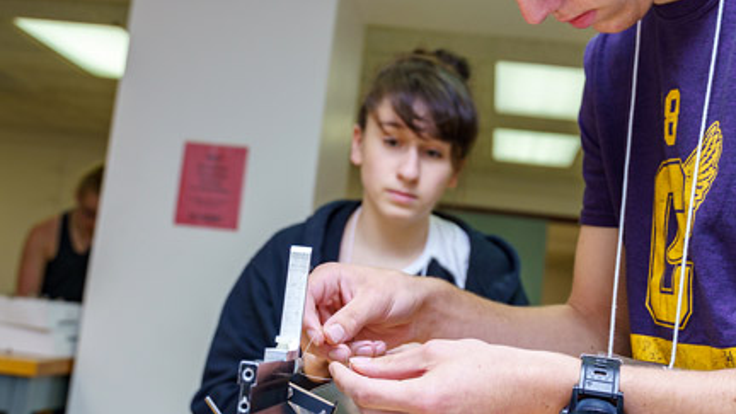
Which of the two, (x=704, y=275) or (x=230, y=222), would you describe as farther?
(x=230, y=222)

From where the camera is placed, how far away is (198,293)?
3.65 meters

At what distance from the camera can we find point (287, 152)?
3679mm

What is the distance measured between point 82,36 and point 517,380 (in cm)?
566

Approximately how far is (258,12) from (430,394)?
124 inches

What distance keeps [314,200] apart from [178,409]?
95 cm

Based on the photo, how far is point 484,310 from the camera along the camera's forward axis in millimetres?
1272

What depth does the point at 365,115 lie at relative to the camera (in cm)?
208

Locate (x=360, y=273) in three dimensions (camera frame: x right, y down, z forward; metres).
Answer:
(-0.01, 0.09, 1.22)

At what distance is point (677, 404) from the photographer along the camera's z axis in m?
0.78

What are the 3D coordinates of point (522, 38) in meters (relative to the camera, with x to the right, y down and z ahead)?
(0.77, -0.84, 4.53)

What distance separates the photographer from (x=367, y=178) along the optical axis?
6.52 ft

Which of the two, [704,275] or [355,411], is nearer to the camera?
[704,275]

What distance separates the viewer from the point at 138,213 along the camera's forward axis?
3.71 meters

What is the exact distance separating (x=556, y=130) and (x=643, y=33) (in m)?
6.29

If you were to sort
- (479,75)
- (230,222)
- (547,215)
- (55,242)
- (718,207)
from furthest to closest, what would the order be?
(547,215), (479,75), (55,242), (230,222), (718,207)

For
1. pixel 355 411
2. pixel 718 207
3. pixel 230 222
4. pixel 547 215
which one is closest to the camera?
pixel 718 207

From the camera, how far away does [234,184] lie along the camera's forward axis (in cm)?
368

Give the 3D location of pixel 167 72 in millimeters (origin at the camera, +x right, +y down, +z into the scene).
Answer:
(-806, -544, 3749)

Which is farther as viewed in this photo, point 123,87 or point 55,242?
point 55,242

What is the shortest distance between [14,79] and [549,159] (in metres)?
4.74

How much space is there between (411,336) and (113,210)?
2.67m

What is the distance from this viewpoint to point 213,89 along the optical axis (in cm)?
372
